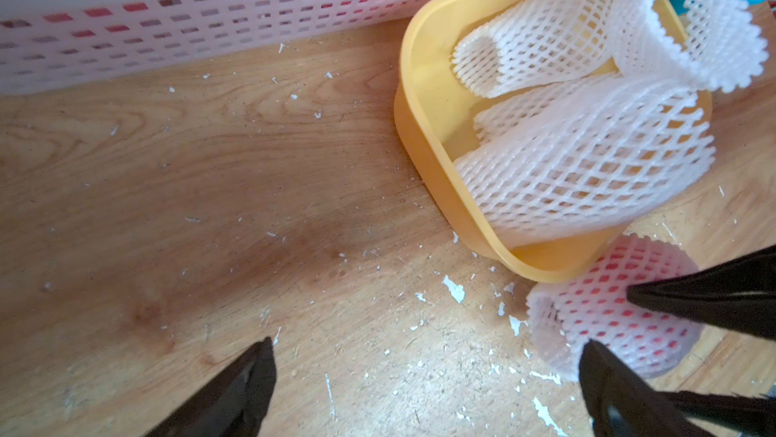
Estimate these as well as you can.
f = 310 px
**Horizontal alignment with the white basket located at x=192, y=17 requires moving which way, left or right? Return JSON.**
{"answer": "left"}

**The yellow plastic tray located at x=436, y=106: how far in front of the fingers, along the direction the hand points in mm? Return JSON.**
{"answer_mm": 162}

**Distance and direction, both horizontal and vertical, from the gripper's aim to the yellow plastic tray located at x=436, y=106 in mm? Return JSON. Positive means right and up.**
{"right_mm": 7, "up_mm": 33}

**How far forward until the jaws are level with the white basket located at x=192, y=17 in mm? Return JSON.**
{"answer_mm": 80}

